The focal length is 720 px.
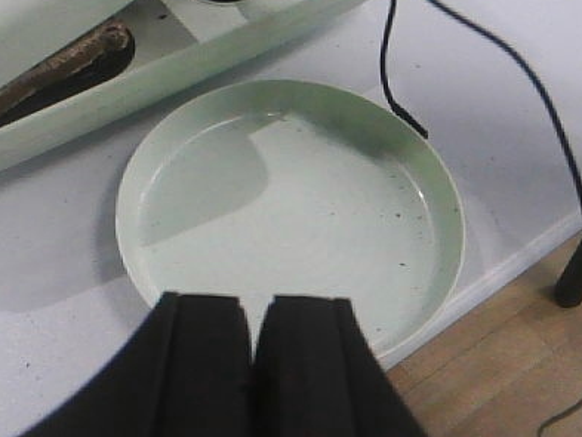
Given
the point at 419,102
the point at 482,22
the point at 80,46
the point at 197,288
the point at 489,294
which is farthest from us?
the point at 482,22

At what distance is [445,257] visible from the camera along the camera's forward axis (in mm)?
391

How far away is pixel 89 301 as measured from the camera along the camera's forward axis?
1.208ft

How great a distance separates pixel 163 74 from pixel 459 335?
3.165 feet

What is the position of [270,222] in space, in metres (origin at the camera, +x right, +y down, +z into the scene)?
(-0.011, 0.002, 0.399)

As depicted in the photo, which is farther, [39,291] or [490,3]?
[490,3]

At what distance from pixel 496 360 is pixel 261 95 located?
3.042 feet

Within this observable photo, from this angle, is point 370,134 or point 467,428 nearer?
point 370,134

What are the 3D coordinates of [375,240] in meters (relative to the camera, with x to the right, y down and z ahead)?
(0.046, 0.012, 0.398)

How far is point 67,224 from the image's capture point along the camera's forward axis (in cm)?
39.1

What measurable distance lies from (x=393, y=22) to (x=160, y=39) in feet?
0.603

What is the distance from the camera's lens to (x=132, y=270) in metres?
0.359

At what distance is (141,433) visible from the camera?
0.079 m

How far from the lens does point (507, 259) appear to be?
0.408 metres

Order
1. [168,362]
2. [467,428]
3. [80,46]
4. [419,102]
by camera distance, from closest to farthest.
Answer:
1. [168,362]
2. [80,46]
3. [419,102]
4. [467,428]

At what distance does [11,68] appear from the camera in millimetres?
329

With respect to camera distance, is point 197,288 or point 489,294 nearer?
point 197,288

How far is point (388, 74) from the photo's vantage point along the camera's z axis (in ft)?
1.559

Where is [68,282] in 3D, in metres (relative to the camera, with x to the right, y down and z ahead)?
(-0.115, 0.033, 0.373)

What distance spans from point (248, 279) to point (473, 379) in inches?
36.18

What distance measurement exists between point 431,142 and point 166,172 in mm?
162

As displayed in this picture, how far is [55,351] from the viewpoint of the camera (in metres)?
0.353

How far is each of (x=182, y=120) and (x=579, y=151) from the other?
0.796 feet
